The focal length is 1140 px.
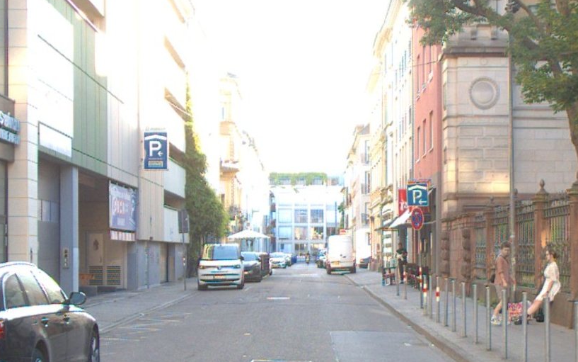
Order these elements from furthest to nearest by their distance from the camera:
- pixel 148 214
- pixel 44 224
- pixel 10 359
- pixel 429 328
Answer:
pixel 148 214 > pixel 44 224 > pixel 429 328 > pixel 10 359

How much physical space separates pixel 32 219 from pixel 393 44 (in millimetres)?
40572

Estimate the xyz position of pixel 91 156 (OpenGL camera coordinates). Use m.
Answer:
(-6.25, 0.72, -36.75)

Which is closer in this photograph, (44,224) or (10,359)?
(10,359)

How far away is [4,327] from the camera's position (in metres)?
10.3

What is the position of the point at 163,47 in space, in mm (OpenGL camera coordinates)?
(-5843, 5940, -54160)

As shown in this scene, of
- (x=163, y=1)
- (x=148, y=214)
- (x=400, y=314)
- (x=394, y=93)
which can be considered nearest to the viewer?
(x=400, y=314)

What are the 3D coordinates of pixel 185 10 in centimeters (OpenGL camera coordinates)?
(-579, 902, -6481)

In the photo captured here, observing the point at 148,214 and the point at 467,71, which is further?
the point at 148,214

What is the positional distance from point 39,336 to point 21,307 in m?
0.67

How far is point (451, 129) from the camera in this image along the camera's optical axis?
40.4 metres

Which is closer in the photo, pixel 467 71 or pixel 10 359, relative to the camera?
pixel 10 359

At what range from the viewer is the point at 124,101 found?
43.5 m

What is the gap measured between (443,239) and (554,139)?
5.22 meters

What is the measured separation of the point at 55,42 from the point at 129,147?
12.7 metres

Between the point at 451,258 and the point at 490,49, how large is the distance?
7.10 m

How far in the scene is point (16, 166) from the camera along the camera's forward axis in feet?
90.4

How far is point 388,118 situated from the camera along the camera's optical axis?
6955cm

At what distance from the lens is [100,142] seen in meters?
38.0

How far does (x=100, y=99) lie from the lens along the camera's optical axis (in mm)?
38548

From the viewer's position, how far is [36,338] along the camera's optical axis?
34.1ft

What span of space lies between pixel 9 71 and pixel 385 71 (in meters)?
47.1

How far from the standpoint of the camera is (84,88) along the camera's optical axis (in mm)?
35775
